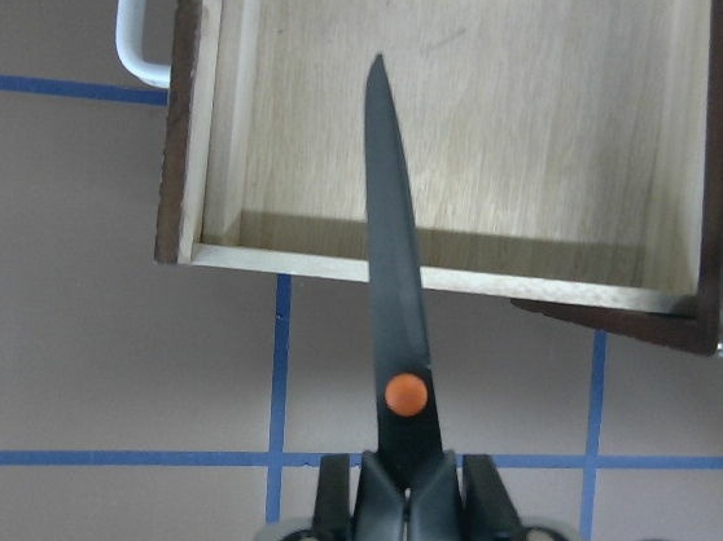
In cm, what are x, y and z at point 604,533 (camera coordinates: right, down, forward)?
(18.8, 20.4, 46.2)

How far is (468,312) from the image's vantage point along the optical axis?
0.436 meters

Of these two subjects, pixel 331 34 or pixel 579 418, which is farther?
pixel 579 418

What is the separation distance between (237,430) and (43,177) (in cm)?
21.1

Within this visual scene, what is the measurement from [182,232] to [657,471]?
0.414 meters

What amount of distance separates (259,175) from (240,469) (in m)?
0.220

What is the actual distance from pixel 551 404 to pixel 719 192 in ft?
0.820

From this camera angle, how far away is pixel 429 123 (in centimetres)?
30.7

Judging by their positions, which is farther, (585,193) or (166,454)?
(166,454)

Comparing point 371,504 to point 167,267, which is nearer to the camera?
point 371,504

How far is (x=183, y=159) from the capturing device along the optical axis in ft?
0.792

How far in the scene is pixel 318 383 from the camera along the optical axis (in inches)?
16.64

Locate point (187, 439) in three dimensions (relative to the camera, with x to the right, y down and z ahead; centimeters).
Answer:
(-12.0, 11.6, 41.1)

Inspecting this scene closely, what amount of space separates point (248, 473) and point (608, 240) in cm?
28.2

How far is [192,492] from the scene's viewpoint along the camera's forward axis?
0.413 meters

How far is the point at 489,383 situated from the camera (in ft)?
1.448

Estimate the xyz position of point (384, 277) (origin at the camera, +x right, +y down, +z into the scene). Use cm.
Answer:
(0.5, 0.2, 14.4)

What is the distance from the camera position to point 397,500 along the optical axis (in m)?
0.133

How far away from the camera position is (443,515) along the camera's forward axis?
134 millimetres

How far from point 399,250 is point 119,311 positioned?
31.0cm

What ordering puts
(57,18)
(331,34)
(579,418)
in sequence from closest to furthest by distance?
1. (331,34)
2. (57,18)
3. (579,418)

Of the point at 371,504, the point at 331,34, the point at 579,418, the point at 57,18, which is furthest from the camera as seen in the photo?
the point at 579,418

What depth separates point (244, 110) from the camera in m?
0.294
